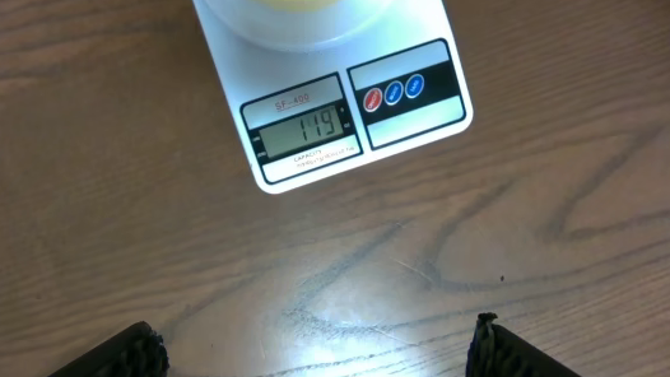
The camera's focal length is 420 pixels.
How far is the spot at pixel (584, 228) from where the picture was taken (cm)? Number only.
29.9
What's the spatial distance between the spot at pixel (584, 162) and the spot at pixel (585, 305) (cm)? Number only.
10.2
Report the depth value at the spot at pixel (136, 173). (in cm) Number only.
28.3
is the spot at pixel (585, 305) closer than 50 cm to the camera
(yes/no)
yes
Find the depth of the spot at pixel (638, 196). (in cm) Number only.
30.2
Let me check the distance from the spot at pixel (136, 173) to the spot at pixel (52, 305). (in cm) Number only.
11.1
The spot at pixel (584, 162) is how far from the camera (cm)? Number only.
30.0
